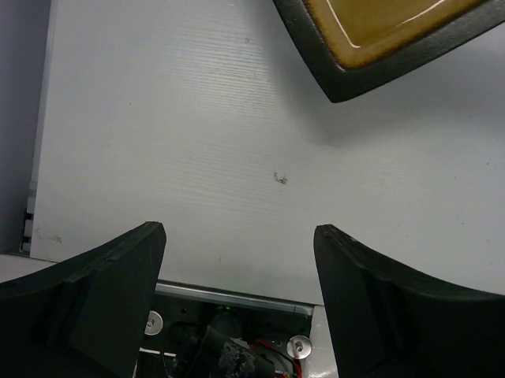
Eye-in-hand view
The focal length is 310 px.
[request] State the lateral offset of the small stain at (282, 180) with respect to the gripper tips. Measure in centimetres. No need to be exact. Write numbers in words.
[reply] Four centimetres to the right.
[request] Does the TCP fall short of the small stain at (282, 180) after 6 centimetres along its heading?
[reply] Yes.
